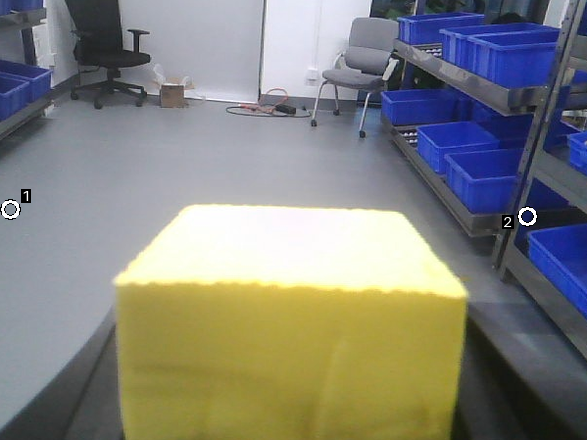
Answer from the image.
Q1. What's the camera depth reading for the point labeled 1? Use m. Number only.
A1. 2.25

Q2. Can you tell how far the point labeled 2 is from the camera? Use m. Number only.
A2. 1.88

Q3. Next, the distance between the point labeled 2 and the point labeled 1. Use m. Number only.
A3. 2.23

